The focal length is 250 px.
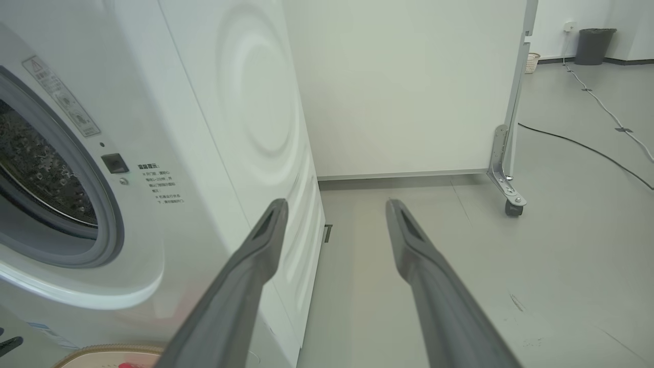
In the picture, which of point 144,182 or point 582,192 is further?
point 582,192

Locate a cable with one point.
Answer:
(576, 142)

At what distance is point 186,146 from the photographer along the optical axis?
227mm

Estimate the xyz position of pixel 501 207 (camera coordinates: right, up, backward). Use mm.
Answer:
(584, -16, -813)

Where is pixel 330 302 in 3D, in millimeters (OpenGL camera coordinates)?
(14, -250, -626)

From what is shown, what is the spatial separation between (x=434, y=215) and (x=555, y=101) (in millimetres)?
1473

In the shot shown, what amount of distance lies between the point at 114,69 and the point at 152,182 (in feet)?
0.328

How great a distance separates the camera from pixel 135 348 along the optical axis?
440 millimetres

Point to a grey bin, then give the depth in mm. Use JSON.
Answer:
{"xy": [592, 45], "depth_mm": 2181}

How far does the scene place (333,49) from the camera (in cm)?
71.8

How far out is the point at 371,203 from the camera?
93.9cm

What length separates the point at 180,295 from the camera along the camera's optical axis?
13.97 inches

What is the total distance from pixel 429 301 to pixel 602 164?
1.378 metres

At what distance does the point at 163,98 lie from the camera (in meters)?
0.203

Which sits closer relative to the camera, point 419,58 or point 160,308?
point 160,308

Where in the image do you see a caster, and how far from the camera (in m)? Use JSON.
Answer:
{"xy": [512, 207], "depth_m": 0.750}

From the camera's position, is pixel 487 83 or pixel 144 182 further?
pixel 487 83

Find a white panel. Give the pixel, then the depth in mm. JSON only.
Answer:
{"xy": [408, 87], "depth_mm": 750}

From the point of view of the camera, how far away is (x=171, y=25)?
8.35 inches

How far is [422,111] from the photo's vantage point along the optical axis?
78.4 cm

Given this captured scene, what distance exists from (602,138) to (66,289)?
190.8 cm
